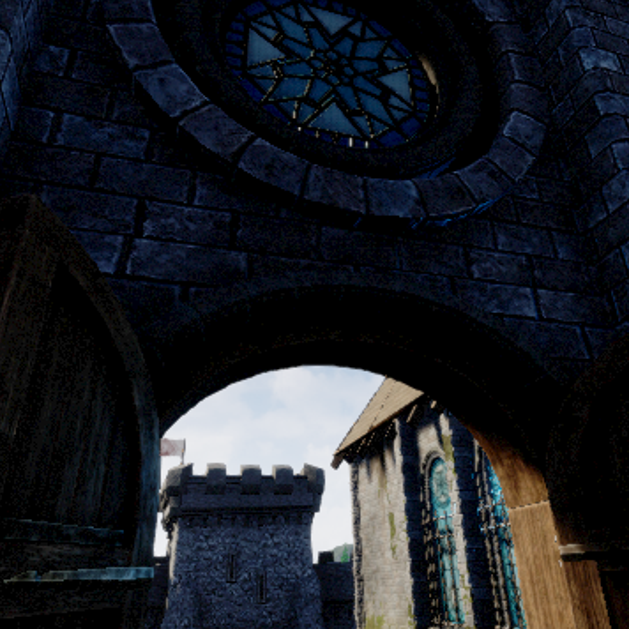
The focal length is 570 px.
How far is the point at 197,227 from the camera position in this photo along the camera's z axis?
2.38 meters

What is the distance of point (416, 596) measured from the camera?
589 inches

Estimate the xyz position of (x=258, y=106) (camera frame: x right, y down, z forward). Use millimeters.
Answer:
(-278, -1080, 2870)

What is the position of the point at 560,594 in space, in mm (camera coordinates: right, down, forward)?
(1005, 1119, 2312)

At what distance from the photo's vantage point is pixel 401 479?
52.9ft

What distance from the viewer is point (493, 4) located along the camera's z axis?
11.5 ft

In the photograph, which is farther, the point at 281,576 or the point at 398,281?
the point at 281,576

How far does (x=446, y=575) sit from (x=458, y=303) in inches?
545

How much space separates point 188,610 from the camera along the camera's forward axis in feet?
133

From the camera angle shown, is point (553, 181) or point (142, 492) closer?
point (142, 492)

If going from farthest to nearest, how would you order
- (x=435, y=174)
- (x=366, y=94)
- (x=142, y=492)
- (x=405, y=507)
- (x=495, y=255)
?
(x=405, y=507) → (x=366, y=94) → (x=435, y=174) → (x=495, y=255) → (x=142, y=492)

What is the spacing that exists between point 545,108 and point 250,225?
201 centimetres

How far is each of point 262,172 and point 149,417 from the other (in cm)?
112

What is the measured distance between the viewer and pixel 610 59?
314 centimetres

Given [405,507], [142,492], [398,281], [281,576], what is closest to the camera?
[142,492]

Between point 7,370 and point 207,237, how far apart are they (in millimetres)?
1142

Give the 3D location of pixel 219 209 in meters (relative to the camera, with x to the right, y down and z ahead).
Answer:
(-0.39, -0.46, 2.44)

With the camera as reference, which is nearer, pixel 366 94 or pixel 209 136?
pixel 209 136

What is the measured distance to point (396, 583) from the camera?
16929 millimetres

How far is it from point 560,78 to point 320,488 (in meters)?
45.2

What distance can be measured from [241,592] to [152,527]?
4469cm

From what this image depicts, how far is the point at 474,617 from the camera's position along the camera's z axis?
12.2 m

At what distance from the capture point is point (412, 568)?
15214 millimetres
